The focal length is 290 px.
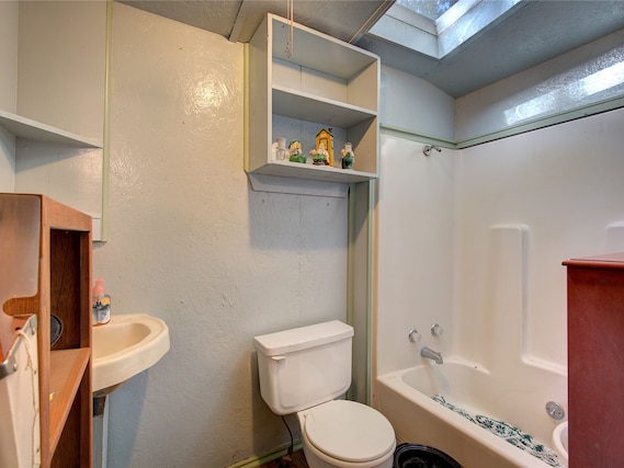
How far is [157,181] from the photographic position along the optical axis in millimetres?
1292

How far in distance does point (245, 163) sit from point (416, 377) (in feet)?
5.24

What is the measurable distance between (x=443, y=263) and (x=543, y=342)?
0.67 m

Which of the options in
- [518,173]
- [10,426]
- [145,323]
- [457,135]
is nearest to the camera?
[10,426]

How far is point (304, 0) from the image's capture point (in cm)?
123

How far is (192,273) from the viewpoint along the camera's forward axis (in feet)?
4.49

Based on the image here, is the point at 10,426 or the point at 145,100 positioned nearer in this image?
the point at 10,426

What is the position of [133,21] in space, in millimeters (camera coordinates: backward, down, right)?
(-1241, -896, -752)

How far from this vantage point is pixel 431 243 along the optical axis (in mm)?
1910

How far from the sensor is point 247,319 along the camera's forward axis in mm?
1495

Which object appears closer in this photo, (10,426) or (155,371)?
(10,426)

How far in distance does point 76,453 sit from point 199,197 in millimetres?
960

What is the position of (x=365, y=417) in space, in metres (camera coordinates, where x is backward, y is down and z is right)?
(-1.33, 0.83, 0.25)

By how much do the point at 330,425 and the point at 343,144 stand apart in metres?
1.47

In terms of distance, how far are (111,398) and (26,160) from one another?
3.18ft

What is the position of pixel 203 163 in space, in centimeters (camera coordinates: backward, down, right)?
(-137, -33, -51)

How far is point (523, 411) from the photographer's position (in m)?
1.63

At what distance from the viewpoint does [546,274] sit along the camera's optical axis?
1.60 metres

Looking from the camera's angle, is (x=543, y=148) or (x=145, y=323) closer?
(x=145, y=323)

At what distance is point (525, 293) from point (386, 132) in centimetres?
124

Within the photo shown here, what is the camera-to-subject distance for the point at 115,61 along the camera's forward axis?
121 centimetres

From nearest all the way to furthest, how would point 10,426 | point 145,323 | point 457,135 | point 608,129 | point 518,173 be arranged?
1. point 10,426
2. point 145,323
3. point 608,129
4. point 518,173
5. point 457,135

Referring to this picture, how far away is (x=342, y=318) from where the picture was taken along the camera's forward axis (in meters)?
1.78
